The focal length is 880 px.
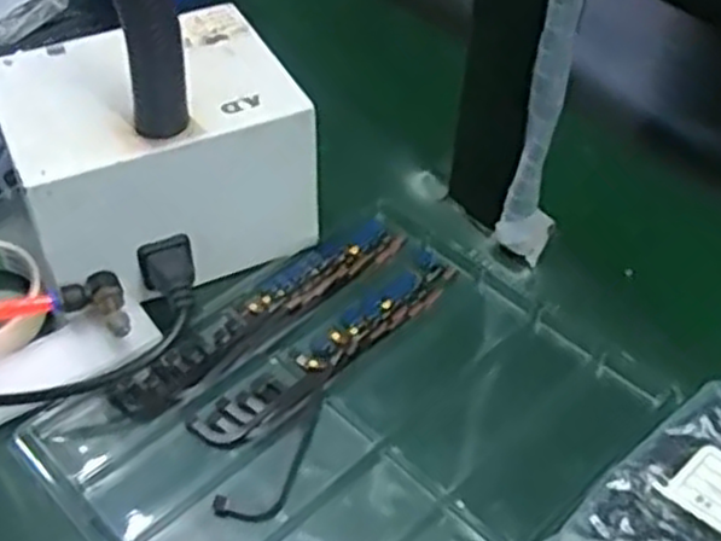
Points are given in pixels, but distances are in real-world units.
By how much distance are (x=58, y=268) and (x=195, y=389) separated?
98 millimetres

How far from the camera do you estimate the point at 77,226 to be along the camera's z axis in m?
0.452

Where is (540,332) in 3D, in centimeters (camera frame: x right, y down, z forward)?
(10.0, 3.5, 49.5)

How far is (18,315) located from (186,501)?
0.142 metres

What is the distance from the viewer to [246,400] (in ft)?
1.498

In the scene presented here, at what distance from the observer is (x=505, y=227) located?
0.524 metres

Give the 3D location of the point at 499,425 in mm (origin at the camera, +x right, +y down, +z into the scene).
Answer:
(70, 79, 450)

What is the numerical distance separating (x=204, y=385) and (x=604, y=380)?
211mm

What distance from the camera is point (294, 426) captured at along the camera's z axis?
0.442 m

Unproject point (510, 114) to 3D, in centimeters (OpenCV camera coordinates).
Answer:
(8.2, -8.6, 48.9)

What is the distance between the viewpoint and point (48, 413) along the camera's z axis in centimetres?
44.5

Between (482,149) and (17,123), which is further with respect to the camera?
(482,149)

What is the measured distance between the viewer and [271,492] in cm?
41.9

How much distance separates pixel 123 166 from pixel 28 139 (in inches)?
2.24

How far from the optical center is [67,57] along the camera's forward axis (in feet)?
1.647

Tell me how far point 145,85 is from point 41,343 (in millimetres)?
153

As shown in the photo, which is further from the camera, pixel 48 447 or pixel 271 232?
pixel 271 232

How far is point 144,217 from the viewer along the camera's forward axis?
1.537ft

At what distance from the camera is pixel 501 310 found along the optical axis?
50.2 centimetres

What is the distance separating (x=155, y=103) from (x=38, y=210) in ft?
0.261
